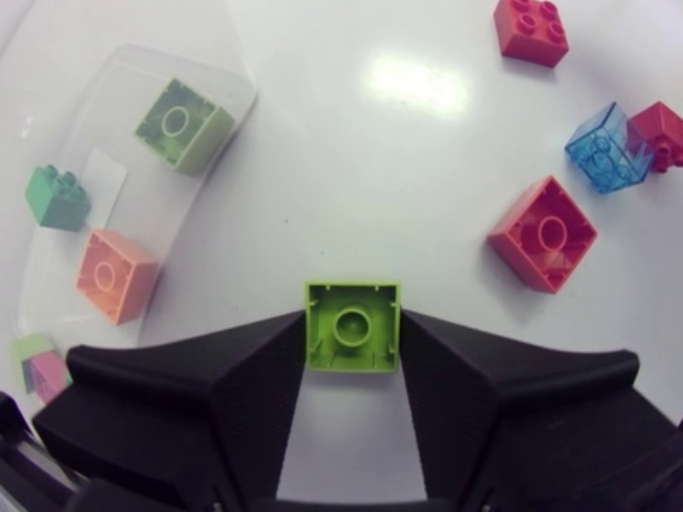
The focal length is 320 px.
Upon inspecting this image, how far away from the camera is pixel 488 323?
122 millimetres

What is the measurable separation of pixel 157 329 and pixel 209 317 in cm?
3.3

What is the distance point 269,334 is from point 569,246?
0.113 metres

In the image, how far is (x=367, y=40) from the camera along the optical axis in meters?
0.128

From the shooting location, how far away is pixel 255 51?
0.133 metres

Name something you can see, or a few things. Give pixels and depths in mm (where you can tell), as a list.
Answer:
- teal brick (57, 196)
- olive green brick (181, 124): 111 mm
- salmon brick (117, 275): 115 mm
- container (216, 86): 135 mm
- lime green duplo brick (352, 324): 106 mm

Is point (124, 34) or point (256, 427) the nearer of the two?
point (256, 427)

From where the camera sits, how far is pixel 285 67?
0.132 meters

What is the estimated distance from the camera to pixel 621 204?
0.376 feet

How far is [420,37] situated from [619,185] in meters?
0.116

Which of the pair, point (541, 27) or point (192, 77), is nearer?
point (541, 27)

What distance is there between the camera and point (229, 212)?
0.133 metres

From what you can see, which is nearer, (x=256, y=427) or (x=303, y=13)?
(x=256, y=427)

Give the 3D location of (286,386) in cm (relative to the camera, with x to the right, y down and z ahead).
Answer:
(-1.5, 3.6, 8.2)

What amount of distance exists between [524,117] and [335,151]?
89 mm

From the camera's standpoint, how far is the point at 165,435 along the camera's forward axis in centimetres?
3.8

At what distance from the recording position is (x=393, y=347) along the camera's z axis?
3.99 inches

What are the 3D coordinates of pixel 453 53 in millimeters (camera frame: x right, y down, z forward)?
(53, -95, 124)
